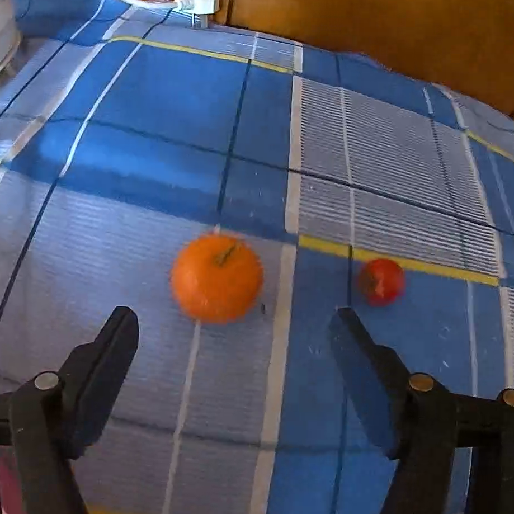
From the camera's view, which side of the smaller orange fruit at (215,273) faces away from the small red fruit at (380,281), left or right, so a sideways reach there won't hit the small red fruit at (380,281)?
Left.

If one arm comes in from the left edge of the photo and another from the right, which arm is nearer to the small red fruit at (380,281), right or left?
Right.

